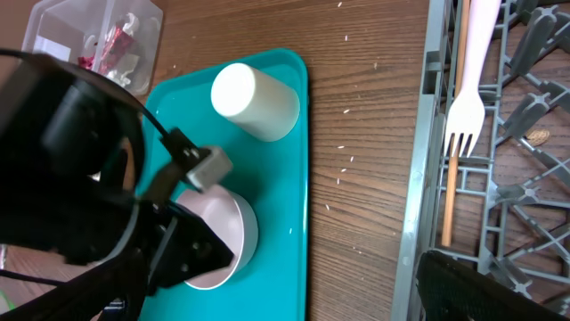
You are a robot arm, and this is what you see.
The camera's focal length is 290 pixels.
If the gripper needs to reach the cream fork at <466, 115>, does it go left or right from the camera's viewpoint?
Right
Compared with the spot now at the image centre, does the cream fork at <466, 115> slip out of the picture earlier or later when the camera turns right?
Later
